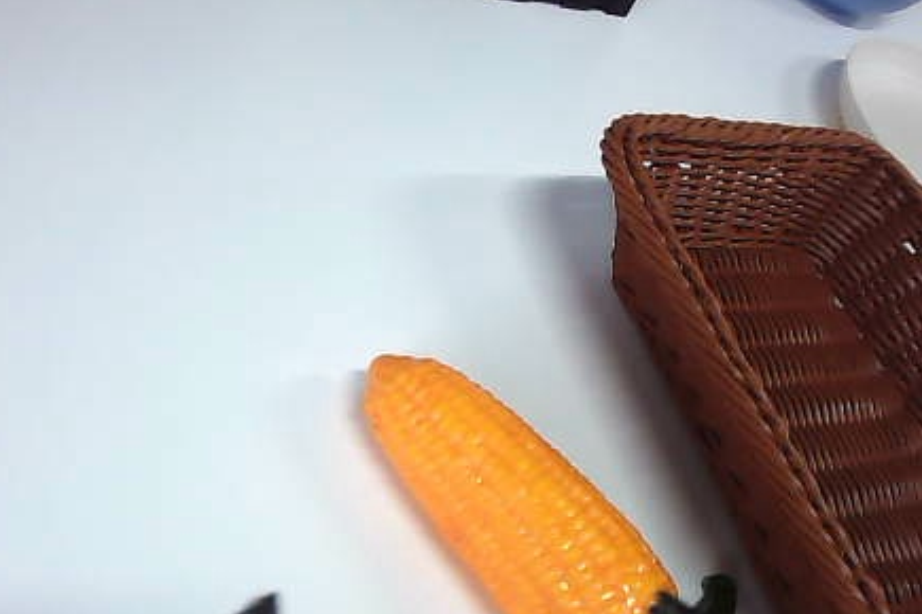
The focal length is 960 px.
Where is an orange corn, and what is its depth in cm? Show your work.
Pixel: (573, 574)
Endpoints: (464, 562), (566, 460)
Span in pixels = √((566 - 464)² + (562 - 460)²) = 144 px
Actual span ≈ 4.7 cm
Distance from the camera = focal length · actual span / span in pixels = 960 · 4.7 / 144 = 31.3 cm
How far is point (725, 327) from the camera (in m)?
0.34
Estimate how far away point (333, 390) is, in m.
0.36
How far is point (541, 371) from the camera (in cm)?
40.3
